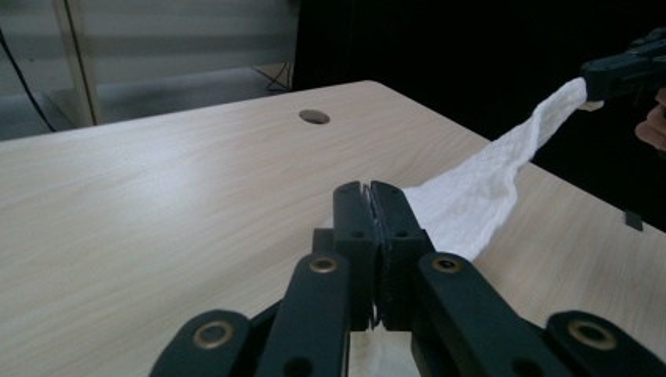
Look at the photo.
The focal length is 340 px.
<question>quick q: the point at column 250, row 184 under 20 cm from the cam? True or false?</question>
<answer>False.</answer>
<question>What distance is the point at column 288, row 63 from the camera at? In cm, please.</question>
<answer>209.0 cm.</answer>
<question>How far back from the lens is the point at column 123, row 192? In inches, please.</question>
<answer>12.8 in.</answer>
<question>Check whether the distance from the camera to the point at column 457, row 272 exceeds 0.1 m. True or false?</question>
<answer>False.</answer>
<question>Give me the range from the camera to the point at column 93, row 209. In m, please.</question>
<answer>0.302 m.</answer>
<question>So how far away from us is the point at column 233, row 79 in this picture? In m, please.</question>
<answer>2.086 m.</answer>
